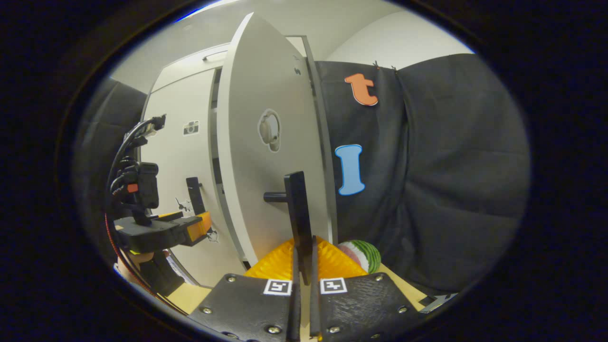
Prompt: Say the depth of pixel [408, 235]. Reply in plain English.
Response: Roughly 71.0 centimetres.

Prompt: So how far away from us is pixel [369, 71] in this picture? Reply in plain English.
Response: Close to 69.6 centimetres.

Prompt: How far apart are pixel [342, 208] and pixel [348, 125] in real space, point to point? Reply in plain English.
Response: Approximately 48.8 centimetres.

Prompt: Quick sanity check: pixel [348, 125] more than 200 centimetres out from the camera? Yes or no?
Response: no

